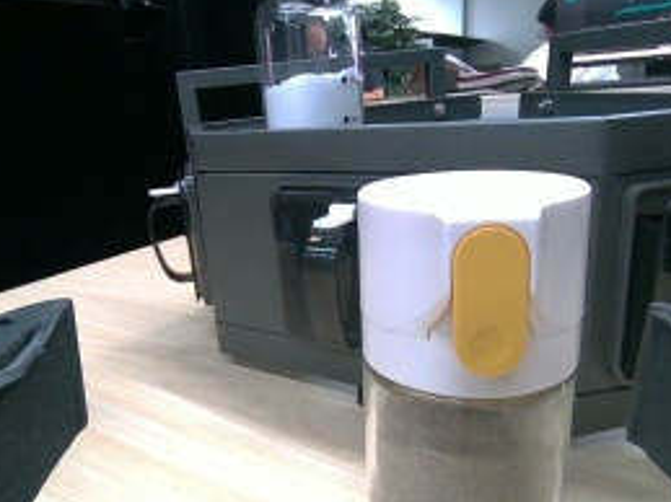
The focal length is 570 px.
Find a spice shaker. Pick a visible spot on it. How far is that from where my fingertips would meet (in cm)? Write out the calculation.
Where the fingertips would meet: pixel (344, 312), depth ≈ 11.2 cm
Spice shaker: pixel (470, 234), depth ≈ 11.3 cm
Forward = object depth - fingertip depth = 11.3 - 11.2 = 0.1 cm
Right of the fingertips ≈ 2.5 cm
Down from the fingertips ≈ -1.6 cm
Straight-line distance = sqrt(forward^2 + right^2 + down^2) = sqrt(0.1^2 + 2.5^2 + (-1.6)^2) = 3.0 cm
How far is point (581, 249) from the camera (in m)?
0.130
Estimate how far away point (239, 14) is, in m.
1.547
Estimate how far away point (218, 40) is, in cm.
157.3
